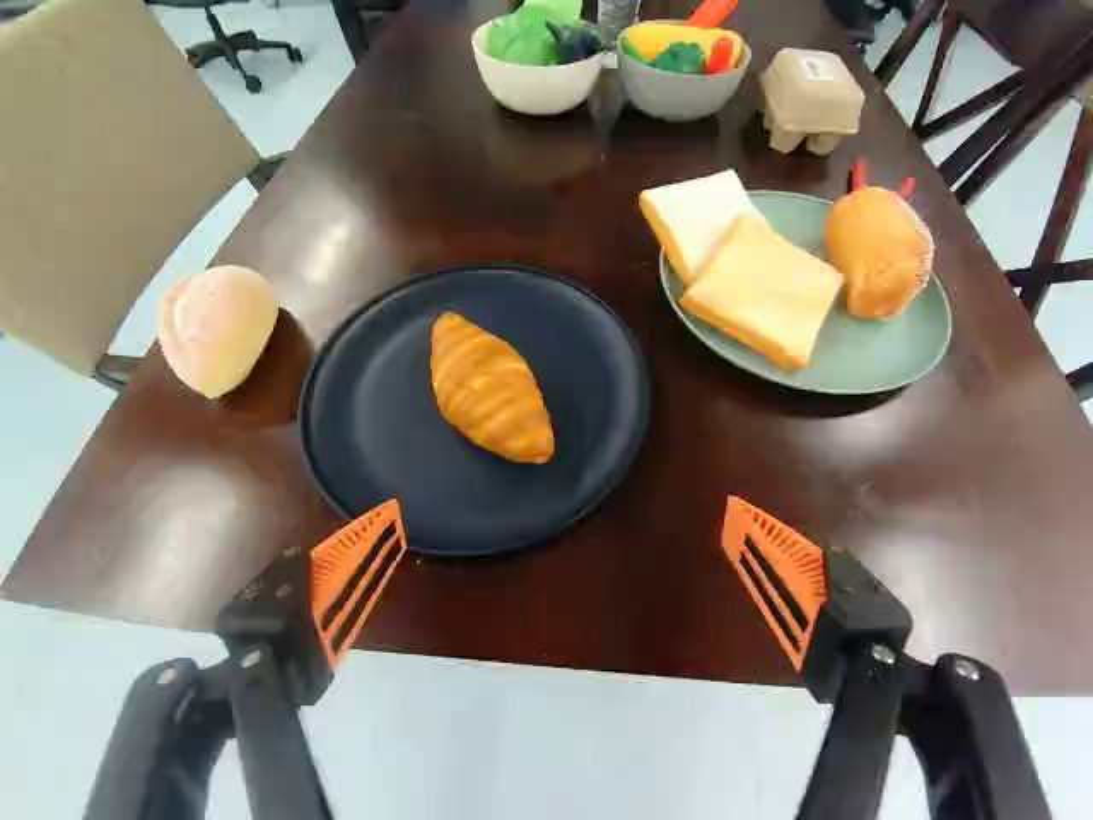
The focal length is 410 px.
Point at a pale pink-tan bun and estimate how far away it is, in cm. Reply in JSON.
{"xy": [216, 330], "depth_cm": 28.8}
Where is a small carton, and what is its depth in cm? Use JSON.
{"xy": [812, 96], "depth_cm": 45.2}
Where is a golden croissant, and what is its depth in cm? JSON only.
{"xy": [490, 390], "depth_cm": 26.8}
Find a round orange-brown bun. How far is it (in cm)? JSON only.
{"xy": [880, 251], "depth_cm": 33.9}
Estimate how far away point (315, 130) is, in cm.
49.9
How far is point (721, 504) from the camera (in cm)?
28.1
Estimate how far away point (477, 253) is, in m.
0.402
